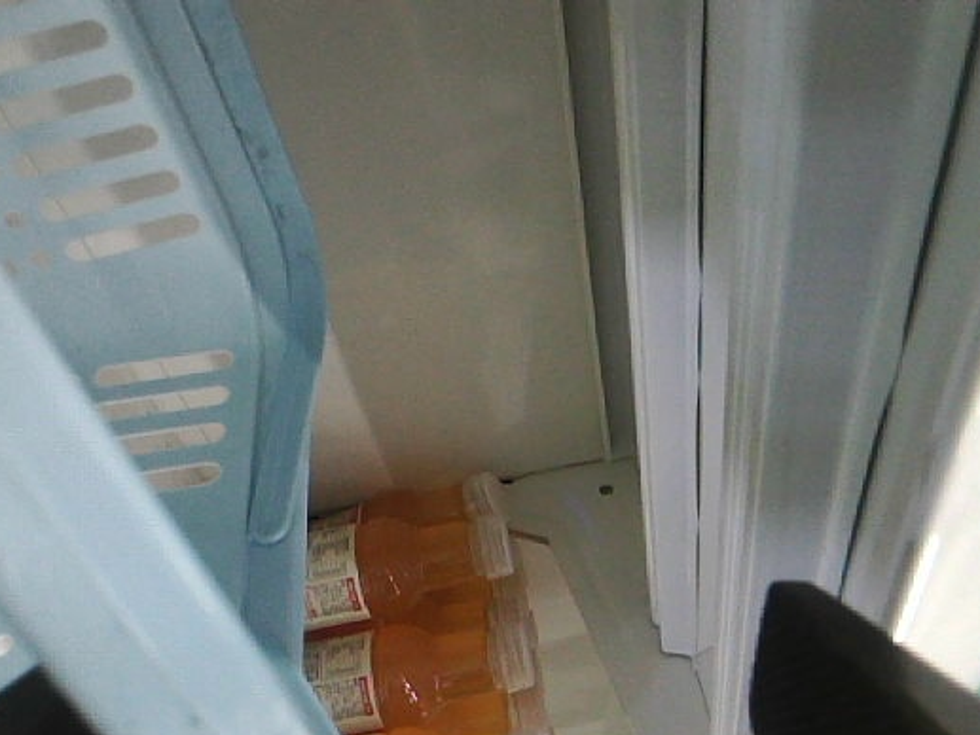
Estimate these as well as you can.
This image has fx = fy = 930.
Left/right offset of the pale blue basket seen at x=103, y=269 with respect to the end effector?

left: 121 millimeters

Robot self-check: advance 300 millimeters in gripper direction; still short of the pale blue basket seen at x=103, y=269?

no

